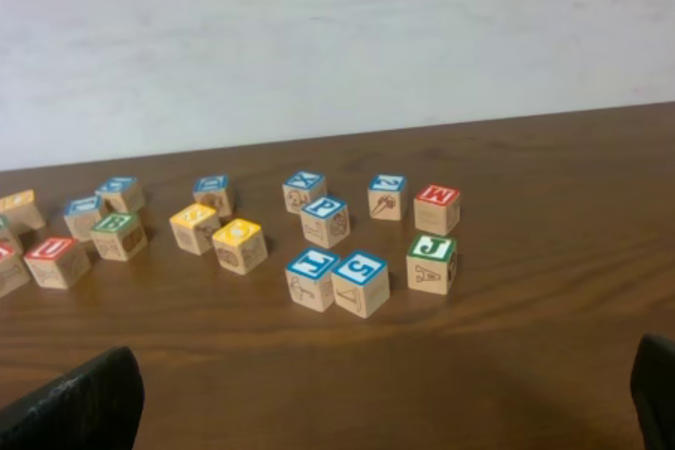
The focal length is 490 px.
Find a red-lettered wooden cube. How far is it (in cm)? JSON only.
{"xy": [57, 259], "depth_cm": 38.0}
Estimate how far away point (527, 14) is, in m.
0.557
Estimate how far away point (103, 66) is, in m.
0.553
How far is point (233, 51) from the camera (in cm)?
55.6
